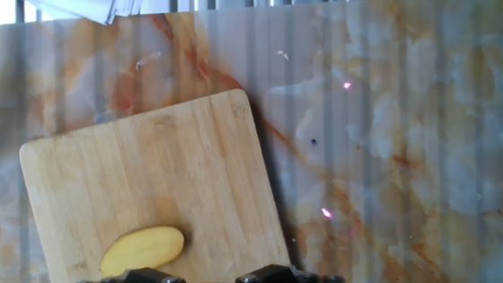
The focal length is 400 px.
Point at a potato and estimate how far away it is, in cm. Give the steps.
Pixel: (148, 247)
Endpoints: (102, 257), (183, 241)
Span in the image = sqrt((183 - 102)**2 + (257 - 241)**2) = 83 px
True span ~ 8.0 cm
Distance = focal length * true span / span in the image = 400 * 8.0 / 83 = 38.6 cm
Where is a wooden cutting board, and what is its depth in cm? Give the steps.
Pixel: (163, 167)
Endpoints: (40, 235), (267, 177)
Span in the image = sqrt((267 - 40)**2 + (235 - 177)**2) = 234 px
True span ~ 23.2 cm
Distance = focal length * true span / span in the image = 400 * 23.2 / 234 = 39.7 cm
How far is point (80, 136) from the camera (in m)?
0.40
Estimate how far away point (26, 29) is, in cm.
42.1
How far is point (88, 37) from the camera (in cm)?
42.2
